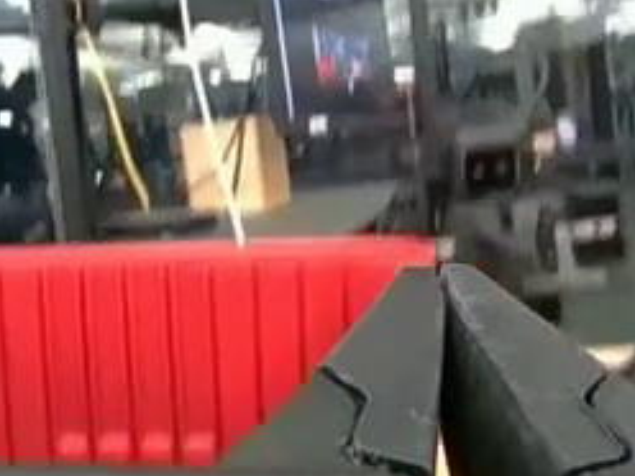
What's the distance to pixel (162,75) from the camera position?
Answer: Approx. 3.38m
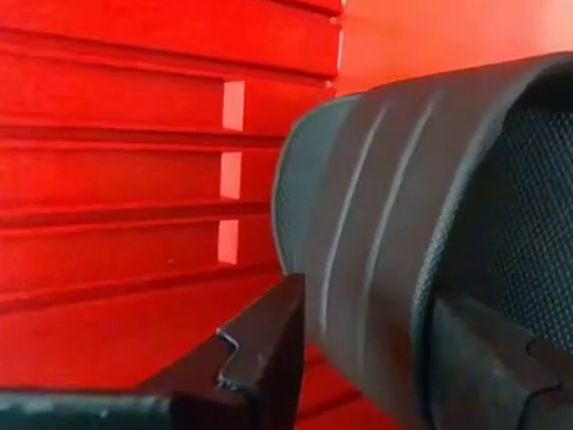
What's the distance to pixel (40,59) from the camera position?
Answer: Approx. 0.18m
